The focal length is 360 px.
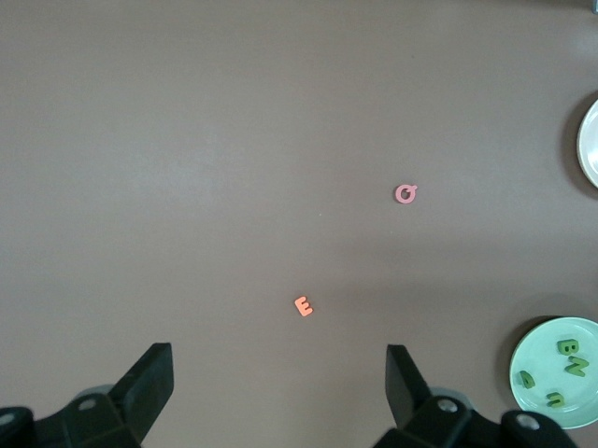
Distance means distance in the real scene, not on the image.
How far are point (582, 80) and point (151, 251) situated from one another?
0.797m

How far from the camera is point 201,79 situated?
0.610 m

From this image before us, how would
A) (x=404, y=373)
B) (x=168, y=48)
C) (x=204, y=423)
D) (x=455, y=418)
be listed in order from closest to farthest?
(x=455, y=418)
(x=404, y=373)
(x=168, y=48)
(x=204, y=423)

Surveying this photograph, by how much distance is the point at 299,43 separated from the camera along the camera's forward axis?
23.88 inches

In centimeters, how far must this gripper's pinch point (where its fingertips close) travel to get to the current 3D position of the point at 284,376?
52.3

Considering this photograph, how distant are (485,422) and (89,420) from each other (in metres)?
0.112

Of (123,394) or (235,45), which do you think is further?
(235,45)

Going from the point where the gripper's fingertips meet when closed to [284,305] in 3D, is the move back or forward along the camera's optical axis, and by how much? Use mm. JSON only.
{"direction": "forward", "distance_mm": 473}

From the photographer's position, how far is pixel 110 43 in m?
0.605

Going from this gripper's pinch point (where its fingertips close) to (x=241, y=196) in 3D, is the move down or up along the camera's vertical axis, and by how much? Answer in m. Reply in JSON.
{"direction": "up", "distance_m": 0.117}

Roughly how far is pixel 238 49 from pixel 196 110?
125 millimetres

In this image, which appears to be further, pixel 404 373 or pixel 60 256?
pixel 60 256

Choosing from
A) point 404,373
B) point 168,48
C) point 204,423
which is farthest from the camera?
point 204,423

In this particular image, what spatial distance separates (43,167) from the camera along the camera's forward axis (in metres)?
0.618

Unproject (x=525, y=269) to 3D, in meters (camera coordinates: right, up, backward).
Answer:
(0.395, -0.073, -0.635)

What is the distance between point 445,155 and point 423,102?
0.098 m

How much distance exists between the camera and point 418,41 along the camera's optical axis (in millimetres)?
608

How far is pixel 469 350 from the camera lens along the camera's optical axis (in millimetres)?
644

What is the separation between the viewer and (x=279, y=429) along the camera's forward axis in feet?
2.141

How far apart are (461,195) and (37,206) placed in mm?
734

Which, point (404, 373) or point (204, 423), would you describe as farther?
point (204, 423)

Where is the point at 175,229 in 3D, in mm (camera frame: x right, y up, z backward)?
(-220, -2, -627)

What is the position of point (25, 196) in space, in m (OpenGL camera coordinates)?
(-0.478, 0.055, -0.621)

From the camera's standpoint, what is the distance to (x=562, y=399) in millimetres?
642

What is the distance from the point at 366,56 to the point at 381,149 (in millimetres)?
159

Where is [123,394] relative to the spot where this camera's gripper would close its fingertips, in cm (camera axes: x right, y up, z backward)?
(-4.7, 0.9, 5.0)

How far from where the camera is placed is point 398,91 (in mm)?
613
